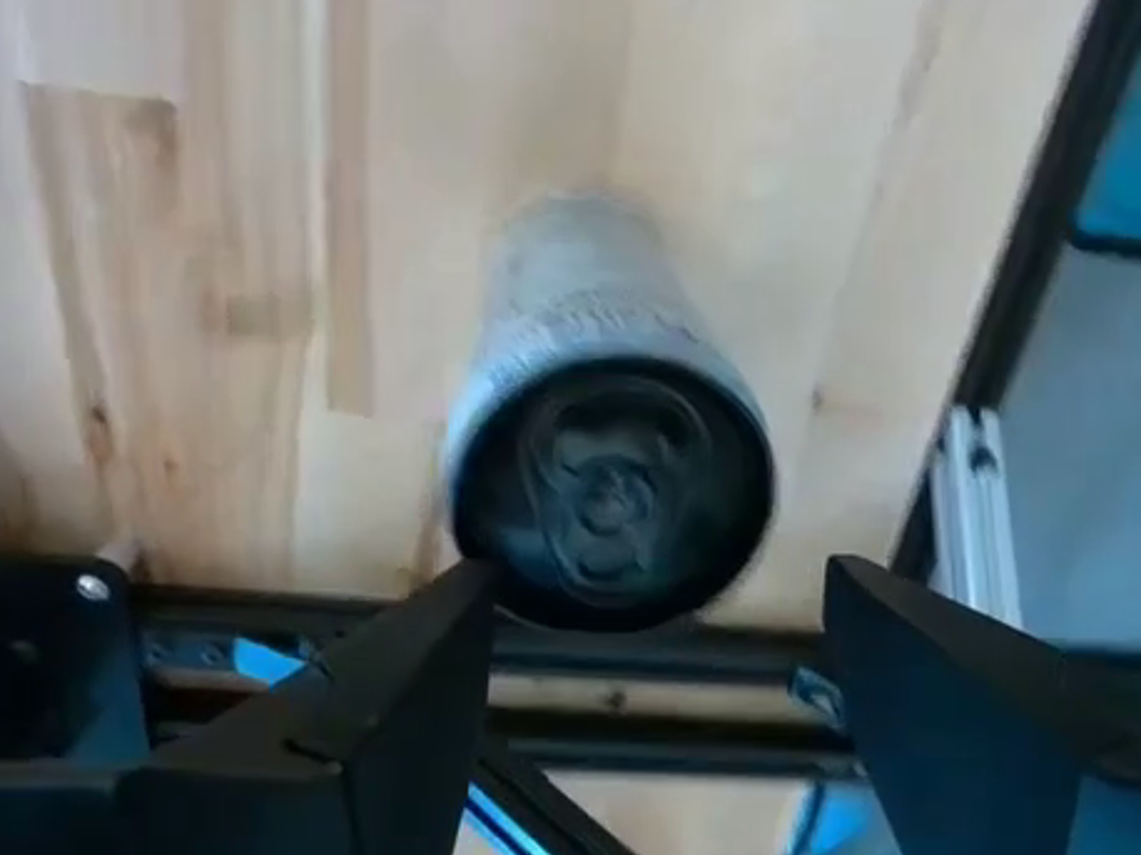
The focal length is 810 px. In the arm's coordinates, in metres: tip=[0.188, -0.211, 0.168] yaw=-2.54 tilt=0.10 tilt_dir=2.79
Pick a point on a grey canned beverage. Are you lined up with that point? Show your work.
Grey canned beverage: pixel (606, 449)
Where the gripper would land: (646, 508)
Offset right in the picture ≈ -0.007 m
Offset up in the picture ≈ 0.010 m
Picture right, in the arm's axes = (cos(yaw), sin(yaw)) = (cos(-2.54), sin(-2.54)) = (-0.824, -0.566)
Picture up, in the arm's axes = (-sin(yaw), cos(yaw)) = (0.566, -0.824)
Move = offset right * picture right + offset up * picture up = -0.007 * (-0.824, -0.566) + 0.010 * (0.566, -0.824) = (0.011, -0.004) m
Target = tip + move = (0.188, -0.211) + (0.011, -0.004) = (0.199, -0.215) m
Distance to move = sqrt(0.011^2 + (-0.004)^2) = 0.012 m
Lined up (within 0.02 m)? 0.012 < 0.02, so yes
